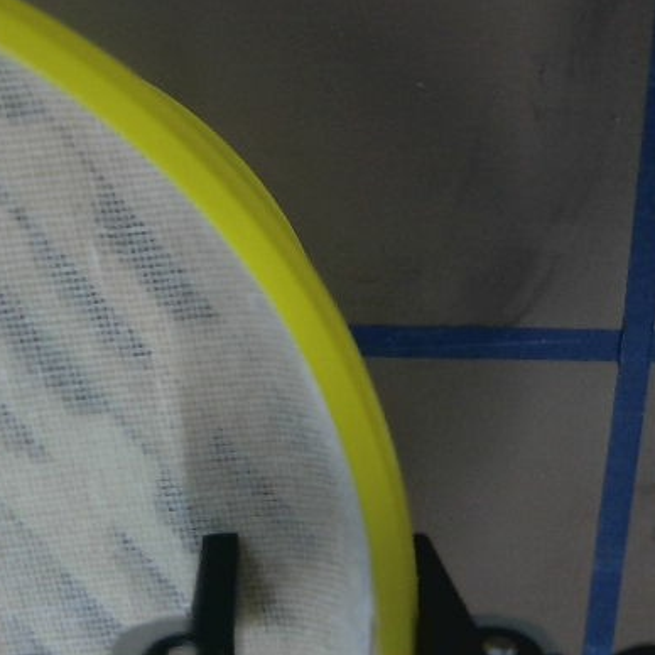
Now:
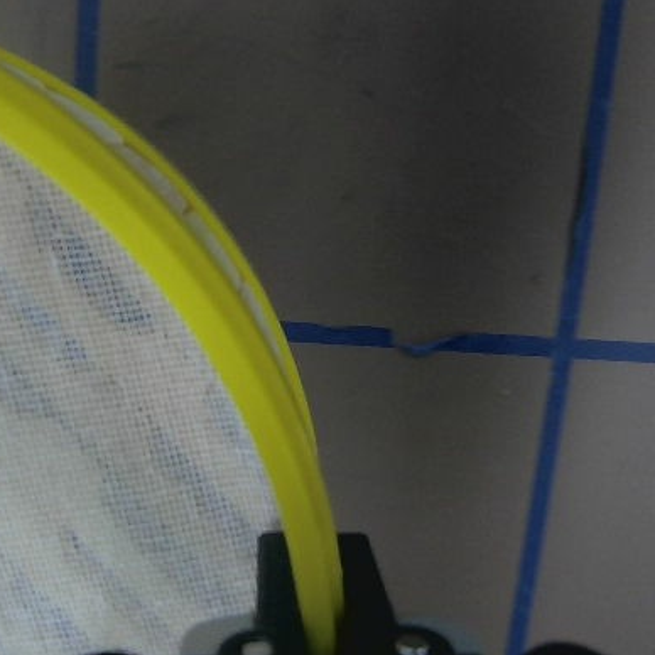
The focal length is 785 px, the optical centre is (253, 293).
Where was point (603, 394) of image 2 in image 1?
out of view
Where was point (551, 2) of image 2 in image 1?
out of view
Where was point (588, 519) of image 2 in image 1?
out of view
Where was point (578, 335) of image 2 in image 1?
out of view
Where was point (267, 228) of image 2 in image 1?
out of view
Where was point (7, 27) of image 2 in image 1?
out of view
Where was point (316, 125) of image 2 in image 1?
out of view
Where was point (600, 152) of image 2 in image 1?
out of view
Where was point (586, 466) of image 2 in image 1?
out of view
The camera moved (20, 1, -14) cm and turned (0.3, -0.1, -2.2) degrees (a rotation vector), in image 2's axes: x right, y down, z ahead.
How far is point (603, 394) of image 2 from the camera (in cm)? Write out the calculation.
In image 1: out of view, so can't triangulate
Depth ≈ 38.6 cm
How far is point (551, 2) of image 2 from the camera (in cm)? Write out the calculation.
In image 1: out of view, so can't triangulate
Depth ≈ 35.3 cm
